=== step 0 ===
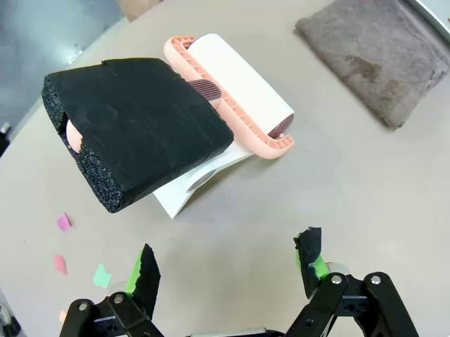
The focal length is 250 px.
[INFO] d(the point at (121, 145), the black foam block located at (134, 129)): 12 mm
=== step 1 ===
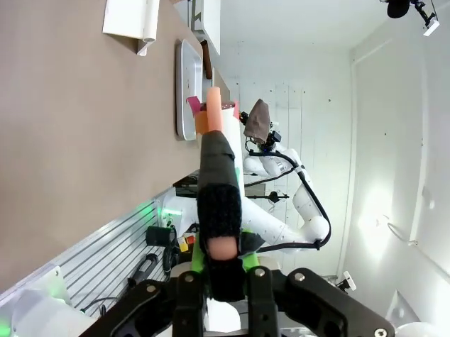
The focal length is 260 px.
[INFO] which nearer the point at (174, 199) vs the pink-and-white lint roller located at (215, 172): The pink-and-white lint roller located at (215, 172)
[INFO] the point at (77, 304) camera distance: 481 mm
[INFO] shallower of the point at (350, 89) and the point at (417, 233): The point at (417, 233)
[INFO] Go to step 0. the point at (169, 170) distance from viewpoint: 112 mm
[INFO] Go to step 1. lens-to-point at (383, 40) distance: 2399 mm
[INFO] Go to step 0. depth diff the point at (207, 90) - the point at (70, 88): 61 mm
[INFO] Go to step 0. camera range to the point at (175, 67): 183 mm
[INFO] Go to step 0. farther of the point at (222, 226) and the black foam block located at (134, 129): The point at (222, 226)
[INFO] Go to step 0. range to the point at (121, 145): 101 mm
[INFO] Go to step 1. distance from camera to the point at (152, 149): 656 mm
